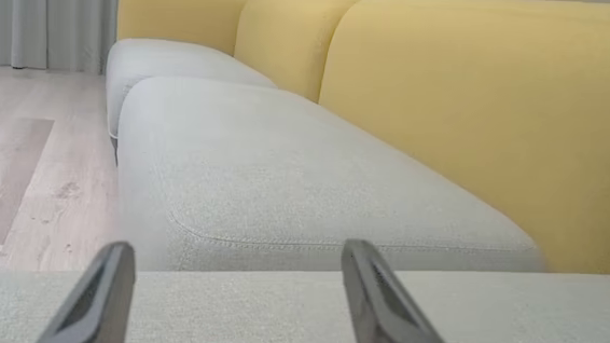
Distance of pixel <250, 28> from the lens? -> 251.8 cm from the camera.
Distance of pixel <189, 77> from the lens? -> 152.5 cm from the camera.
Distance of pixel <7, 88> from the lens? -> 255.7 cm from the camera.
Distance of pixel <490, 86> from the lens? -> 100.1 cm from the camera.
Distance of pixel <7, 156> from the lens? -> 164.3 cm from the camera.
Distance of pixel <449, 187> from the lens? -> 89.3 cm from the camera.
